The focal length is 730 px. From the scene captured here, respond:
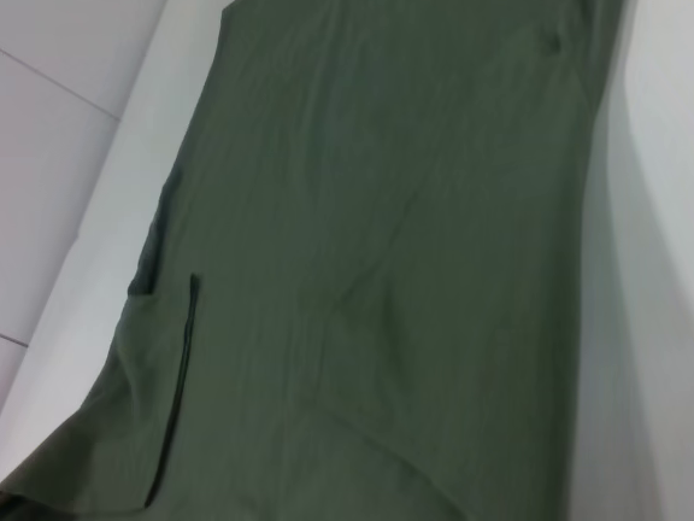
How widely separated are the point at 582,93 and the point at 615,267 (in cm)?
9.4

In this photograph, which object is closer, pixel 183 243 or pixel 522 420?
pixel 522 420

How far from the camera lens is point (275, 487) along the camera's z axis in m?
0.38

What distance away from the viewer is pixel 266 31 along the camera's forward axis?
0.72m

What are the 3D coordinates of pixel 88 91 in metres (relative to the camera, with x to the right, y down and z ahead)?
(-0.398, -0.261, 1.140)

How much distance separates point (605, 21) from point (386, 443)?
0.741 feet

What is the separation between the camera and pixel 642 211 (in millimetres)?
310

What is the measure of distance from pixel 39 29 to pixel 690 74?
40.48 inches

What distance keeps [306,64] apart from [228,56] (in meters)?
0.23

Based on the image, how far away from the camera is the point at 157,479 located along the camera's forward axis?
481 millimetres

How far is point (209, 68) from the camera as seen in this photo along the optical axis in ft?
2.77

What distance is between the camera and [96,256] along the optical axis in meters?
0.88

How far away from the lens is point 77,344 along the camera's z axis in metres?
0.77

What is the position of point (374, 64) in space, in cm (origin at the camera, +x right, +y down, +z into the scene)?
(1.8, -13.0, 48.8)

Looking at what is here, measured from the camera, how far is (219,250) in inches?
22.27

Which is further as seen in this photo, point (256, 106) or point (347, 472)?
point (256, 106)

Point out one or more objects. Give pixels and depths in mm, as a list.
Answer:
- shirt (416,257): 372 mm

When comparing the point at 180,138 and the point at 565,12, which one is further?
the point at 180,138
